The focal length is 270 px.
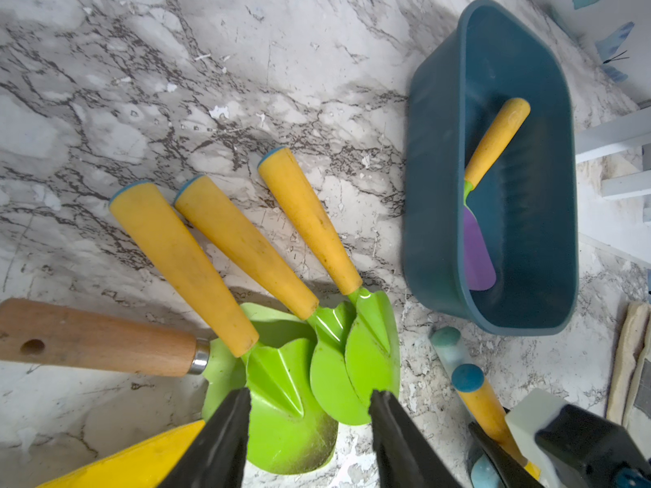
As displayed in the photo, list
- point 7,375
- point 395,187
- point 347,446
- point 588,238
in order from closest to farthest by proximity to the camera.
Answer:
1. point 7,375
2. point 347,446
3. point 395,187
4. point 588,238

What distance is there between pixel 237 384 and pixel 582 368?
1.579 ft

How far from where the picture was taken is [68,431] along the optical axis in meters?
0.13

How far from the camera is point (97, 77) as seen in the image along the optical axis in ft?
0.48

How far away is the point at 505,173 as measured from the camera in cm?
31.7

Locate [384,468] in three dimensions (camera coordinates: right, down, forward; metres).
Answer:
(0.017, 0.061, 0.080)

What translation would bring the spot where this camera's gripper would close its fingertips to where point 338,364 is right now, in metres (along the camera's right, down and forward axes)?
(0.014, 0.021, 0.081)

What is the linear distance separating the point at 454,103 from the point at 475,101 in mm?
140

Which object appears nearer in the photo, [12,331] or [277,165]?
[12,331]

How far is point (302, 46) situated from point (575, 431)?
0.916 ft

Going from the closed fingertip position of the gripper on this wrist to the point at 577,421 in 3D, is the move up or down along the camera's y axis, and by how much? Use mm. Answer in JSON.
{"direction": "down", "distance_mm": 30}

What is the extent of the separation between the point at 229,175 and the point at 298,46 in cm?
11.4

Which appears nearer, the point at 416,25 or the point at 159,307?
the point at 159,307

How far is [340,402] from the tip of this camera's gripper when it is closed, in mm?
97

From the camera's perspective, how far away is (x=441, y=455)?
0.832ft

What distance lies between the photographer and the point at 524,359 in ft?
1.08

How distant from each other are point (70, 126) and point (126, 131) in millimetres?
25

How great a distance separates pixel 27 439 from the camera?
0.398 ft

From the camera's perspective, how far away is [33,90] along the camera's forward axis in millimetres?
134

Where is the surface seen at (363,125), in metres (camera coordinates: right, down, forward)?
(0.032, -0.095, 0.239)

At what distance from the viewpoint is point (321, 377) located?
16.8 centimetres

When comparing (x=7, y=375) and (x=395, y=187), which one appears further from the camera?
(x=395, y=187)

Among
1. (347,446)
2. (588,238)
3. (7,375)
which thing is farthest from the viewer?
(588,238)

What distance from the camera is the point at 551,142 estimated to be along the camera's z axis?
0.29 m

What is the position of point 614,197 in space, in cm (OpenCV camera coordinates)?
(42.3, -6.4, 43.1)

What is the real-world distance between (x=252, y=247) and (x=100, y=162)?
0.09 meters

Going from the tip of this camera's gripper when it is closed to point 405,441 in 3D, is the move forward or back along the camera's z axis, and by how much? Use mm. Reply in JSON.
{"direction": "back", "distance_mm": 25}
